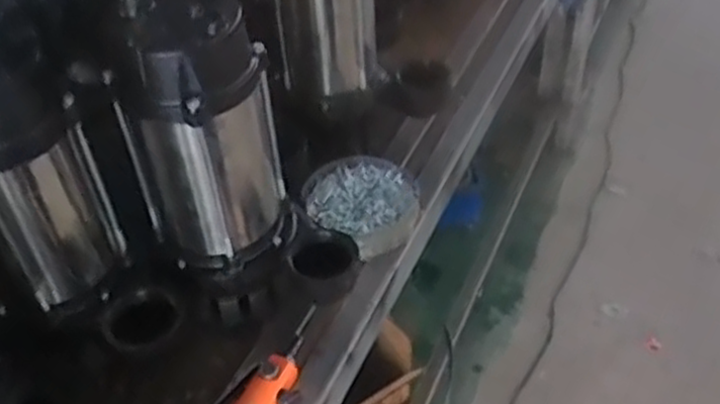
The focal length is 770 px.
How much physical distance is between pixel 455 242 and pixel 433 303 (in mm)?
221

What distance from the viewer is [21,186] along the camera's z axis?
656 mm

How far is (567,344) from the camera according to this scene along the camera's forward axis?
183.4 centimetres

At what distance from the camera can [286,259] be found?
77.0 centimetres

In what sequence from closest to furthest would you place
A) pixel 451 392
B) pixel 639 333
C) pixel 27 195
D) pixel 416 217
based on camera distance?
pixel 27 195, pixel 416 217, pixel 451 392, pixel 639 333

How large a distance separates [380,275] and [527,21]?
2.061 feet

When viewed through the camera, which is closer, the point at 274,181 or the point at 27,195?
the point at 27,195

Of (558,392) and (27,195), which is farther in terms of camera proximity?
(558,392)

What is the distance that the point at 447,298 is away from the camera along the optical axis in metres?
1.97

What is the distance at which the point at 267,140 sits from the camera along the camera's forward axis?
751 mm

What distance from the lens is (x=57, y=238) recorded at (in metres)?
0.70

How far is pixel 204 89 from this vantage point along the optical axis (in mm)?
628

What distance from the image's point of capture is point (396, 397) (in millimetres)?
1453

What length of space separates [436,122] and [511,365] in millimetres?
951

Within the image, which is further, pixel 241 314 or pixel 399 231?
pixel 399 231

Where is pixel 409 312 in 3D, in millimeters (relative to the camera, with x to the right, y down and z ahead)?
(123, 277, 1918)

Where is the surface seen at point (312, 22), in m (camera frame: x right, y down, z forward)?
(-0.055, -0.212, 0.906)

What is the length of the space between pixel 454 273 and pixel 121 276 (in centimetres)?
135.3

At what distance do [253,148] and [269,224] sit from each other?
102 mm

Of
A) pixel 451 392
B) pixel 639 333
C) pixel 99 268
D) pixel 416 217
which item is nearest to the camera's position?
pixel 99 268

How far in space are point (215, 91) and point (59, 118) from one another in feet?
0.45

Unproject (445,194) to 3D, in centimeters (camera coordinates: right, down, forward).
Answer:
(10.9, -1.0, 98.0)

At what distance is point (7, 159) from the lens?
63.3 centimetres
